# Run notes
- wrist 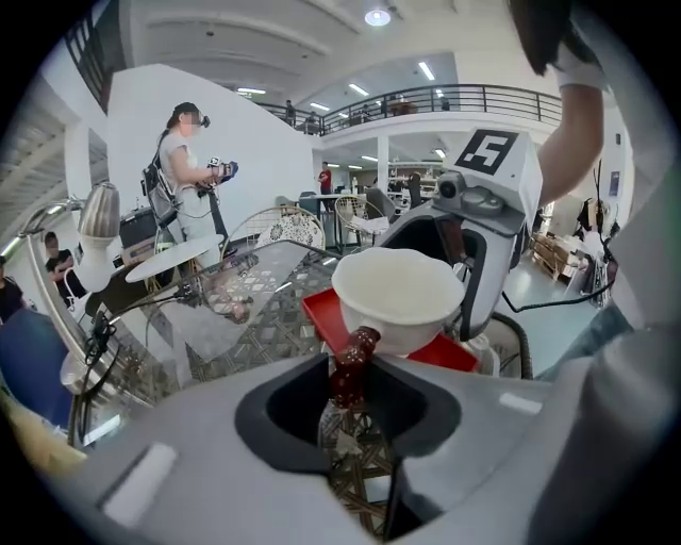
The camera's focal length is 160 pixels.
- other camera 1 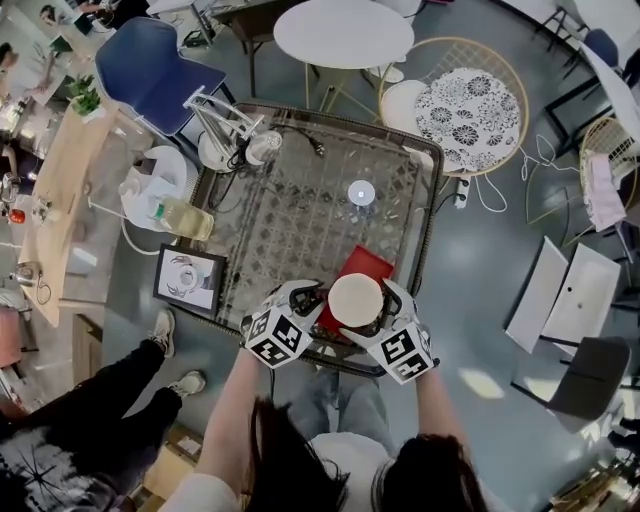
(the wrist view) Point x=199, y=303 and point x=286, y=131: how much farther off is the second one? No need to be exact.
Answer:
2.32 m
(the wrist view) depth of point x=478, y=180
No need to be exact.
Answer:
0.10 m
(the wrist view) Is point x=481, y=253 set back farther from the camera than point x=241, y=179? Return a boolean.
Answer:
False
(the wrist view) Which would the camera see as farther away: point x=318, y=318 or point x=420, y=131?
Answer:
Point x=420, y=131
